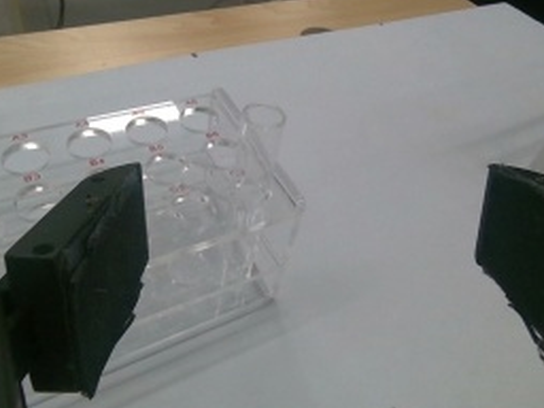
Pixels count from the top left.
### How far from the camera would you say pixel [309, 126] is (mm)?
327 mm

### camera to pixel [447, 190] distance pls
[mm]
305 mm

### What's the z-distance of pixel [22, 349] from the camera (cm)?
6.5 cm

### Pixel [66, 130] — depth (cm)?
18.8 cm

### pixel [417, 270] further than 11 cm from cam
yes

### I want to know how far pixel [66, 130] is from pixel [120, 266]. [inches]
5.0 in

